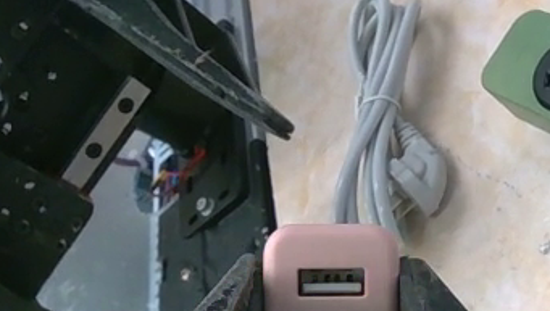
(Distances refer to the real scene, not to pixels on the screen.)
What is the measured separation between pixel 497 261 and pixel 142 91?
0.574 ft

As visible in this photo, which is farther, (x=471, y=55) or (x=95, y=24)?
(x=471, y=55)

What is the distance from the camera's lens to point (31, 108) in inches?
9.99

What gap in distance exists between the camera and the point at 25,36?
23.3 cm

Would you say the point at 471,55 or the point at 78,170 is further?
the point at 471,55

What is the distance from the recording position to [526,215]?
0.311 metres

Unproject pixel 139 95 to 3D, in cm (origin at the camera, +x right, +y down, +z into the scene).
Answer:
(-4.8, -2.2, 26.3)

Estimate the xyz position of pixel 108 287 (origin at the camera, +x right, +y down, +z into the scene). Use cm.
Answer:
(-13.4, 10.8, 58.8)

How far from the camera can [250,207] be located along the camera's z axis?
0.484m

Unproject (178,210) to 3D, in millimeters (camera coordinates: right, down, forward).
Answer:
(-72, 42, 548)

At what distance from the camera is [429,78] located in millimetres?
399

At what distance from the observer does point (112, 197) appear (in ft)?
2.148

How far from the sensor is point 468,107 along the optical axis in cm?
36.7

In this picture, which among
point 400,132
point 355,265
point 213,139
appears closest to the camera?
point 355,265

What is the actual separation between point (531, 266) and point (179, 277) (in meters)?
0.279

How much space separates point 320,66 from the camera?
492 millimetres

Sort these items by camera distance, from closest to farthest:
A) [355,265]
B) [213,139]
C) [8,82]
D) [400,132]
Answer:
[355,265]
[8,82]
[400,132]
[213,139]

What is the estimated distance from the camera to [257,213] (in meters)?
0.475

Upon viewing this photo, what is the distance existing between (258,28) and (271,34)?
2.5cm

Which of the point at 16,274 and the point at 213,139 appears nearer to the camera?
the point at 16,274

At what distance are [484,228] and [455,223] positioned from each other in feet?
0.061

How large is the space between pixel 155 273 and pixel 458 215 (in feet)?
0.897

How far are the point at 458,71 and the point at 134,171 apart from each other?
349 millimetres
